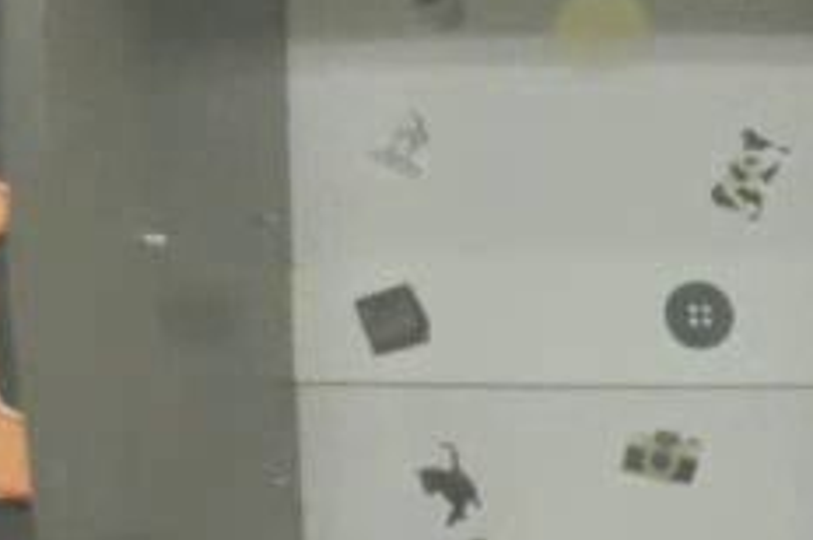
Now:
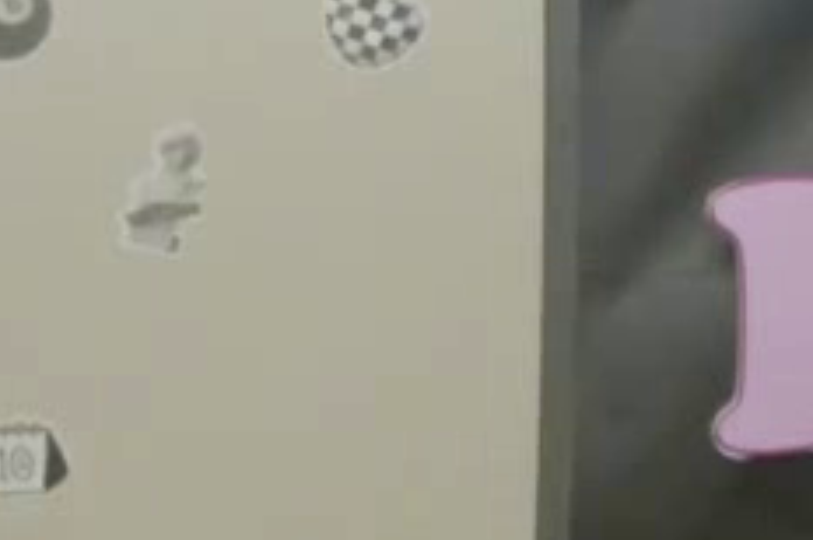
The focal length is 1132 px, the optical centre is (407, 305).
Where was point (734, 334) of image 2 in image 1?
out of view
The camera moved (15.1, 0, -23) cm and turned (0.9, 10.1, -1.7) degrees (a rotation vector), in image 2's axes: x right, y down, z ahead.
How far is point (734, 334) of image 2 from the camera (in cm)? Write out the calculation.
In image 1: out of view, so can't triangulate
Depth by eye ~ 112.5 cm
